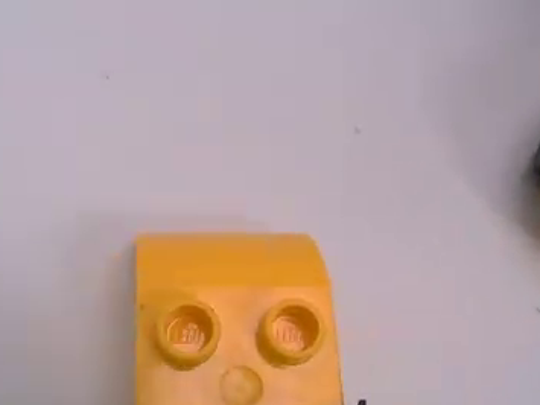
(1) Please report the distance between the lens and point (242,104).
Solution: About 13.6 cm.
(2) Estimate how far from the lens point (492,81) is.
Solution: About 15.6 cm.
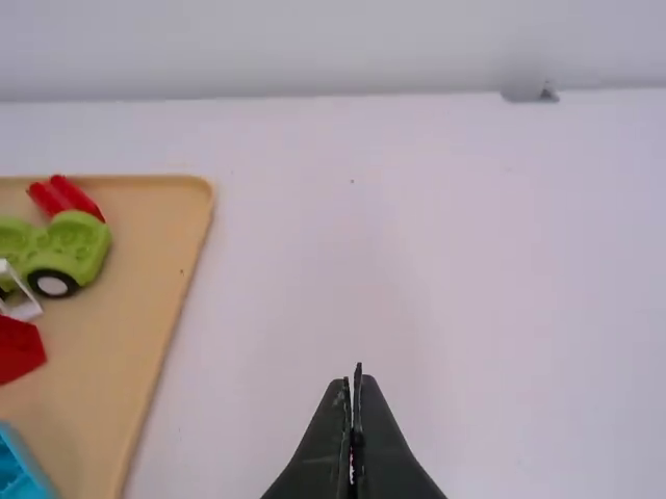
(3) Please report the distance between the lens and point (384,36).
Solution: About 47.9 cm.
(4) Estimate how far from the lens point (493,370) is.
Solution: About 24.1 cm.
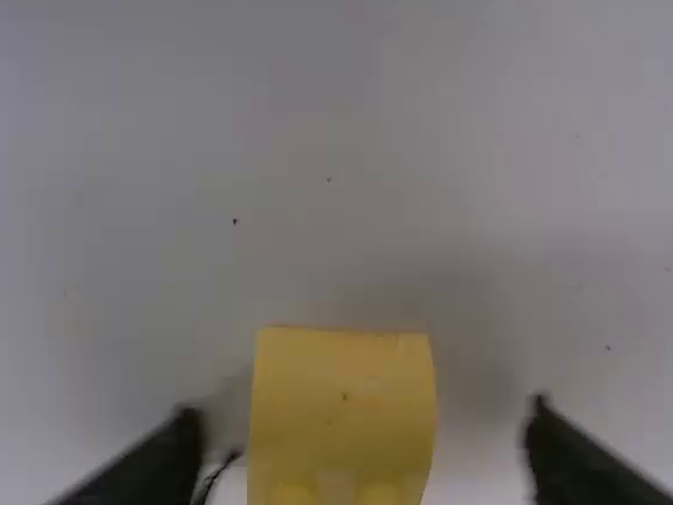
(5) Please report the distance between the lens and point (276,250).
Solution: About 8.2 cm.
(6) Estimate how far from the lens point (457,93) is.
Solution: About 7.1 cm.
